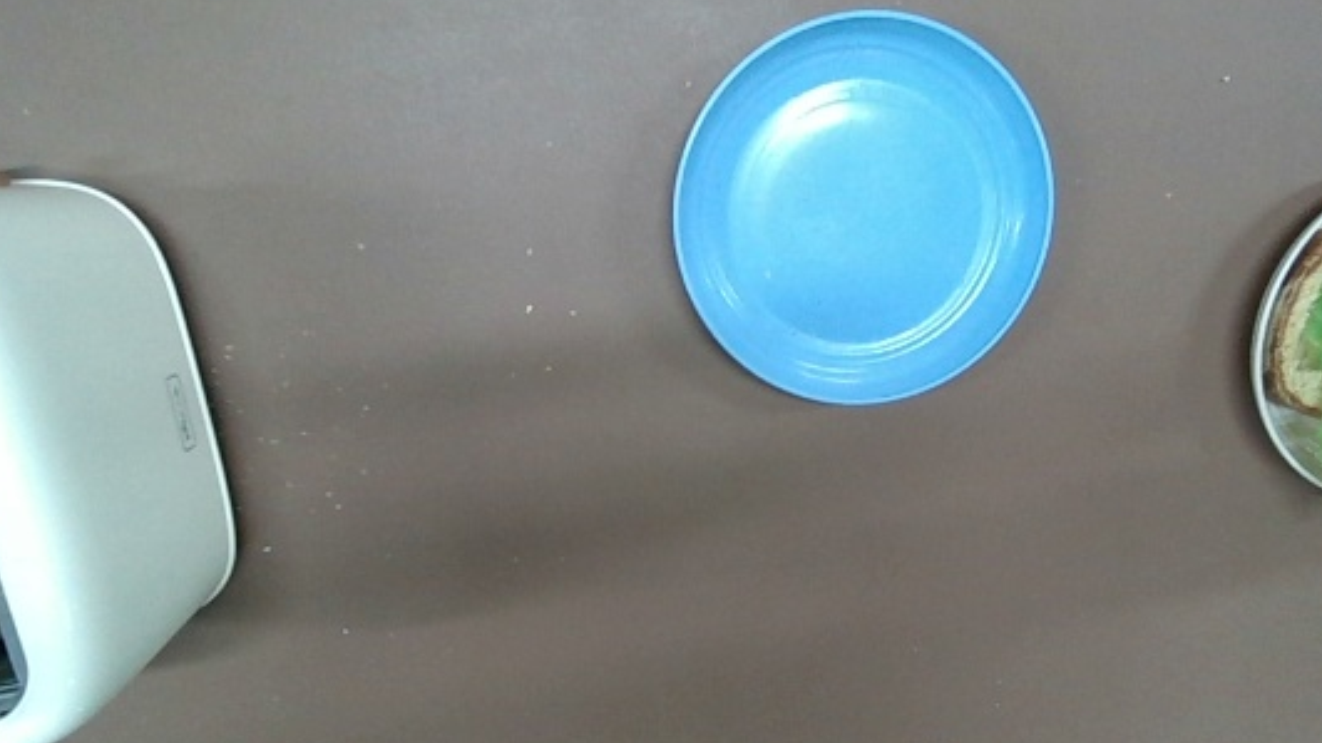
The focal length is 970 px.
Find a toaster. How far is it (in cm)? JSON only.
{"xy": [63, 528], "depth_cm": 36.5}
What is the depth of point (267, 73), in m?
0.471
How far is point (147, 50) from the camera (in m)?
0.463
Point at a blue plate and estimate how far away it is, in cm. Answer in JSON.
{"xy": [863, 205], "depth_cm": 50.5}
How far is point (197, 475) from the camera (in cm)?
47.5
